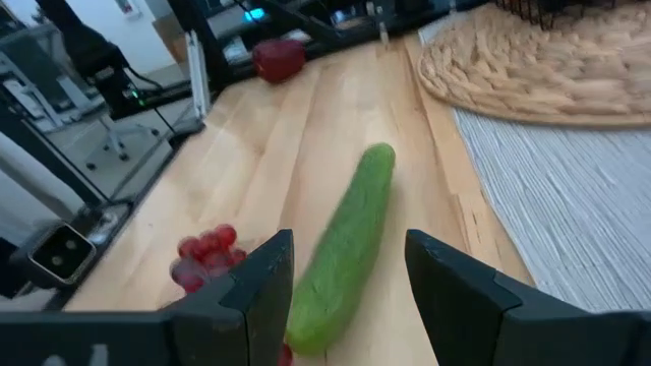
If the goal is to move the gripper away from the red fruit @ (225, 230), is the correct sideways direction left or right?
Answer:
Right
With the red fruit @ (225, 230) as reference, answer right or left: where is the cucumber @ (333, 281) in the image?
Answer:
Right
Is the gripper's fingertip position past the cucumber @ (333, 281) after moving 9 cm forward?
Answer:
Yes
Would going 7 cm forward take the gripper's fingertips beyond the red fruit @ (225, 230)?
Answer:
No
